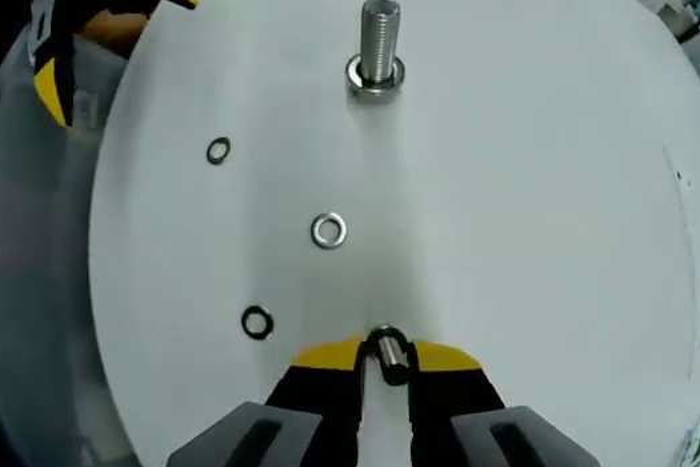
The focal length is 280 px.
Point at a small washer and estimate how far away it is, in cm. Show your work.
Pixel: (320, 240)
Edge pixels: (328, 212), (328, 248)
Apparent size = 248 - 212 = 36 px
Real size: about 1.9 cm
Depth = focal length * real size / apparent size = 280 * 1.9 / 36 = 14.8 cm
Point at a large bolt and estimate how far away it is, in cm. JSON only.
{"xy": [374, 72], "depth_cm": 14.5}
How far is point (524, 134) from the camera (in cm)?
16.8
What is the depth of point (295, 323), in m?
0.137
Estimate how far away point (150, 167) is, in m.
0.152
